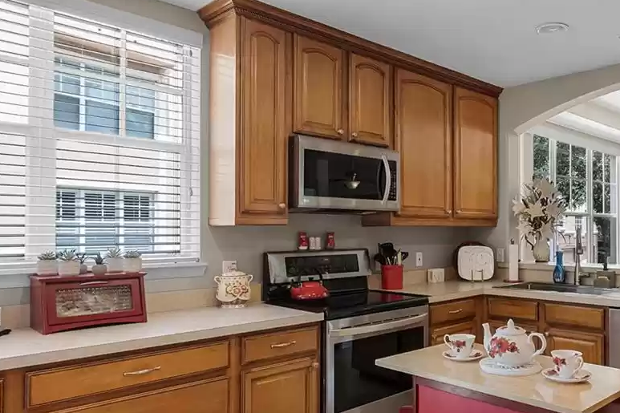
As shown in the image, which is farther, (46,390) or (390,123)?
(390,123)

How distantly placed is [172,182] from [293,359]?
3.88 feet

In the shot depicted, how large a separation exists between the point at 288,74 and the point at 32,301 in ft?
5.40

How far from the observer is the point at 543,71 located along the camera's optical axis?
3.90 metres

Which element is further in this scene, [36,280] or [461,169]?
[461,169]

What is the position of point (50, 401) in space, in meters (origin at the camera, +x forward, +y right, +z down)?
(2.23, -0.89, 0.71)

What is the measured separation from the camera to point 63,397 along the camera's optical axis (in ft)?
7.40

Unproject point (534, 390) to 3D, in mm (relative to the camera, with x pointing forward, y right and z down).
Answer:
(1482, 651, 534)

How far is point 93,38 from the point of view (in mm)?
3061

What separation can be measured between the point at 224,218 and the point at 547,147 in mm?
4158

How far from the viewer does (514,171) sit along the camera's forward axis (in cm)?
437

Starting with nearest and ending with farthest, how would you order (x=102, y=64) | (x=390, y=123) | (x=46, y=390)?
(x=46, y=390), (x=102, y=64), (x=390, y=123)

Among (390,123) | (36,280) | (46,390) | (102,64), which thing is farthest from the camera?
(390,123)

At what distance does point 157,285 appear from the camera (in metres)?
3.09

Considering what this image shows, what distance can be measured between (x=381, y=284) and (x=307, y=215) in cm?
74

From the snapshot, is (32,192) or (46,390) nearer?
(46,390)

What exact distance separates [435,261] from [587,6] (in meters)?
2.26

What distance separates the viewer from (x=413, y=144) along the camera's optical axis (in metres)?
3.86

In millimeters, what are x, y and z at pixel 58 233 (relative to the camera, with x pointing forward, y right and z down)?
(2925, -1115, 136)

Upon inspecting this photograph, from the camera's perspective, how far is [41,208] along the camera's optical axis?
289cm

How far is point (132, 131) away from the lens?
3.15m

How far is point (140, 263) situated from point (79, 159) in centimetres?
58

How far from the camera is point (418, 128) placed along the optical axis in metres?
3.88
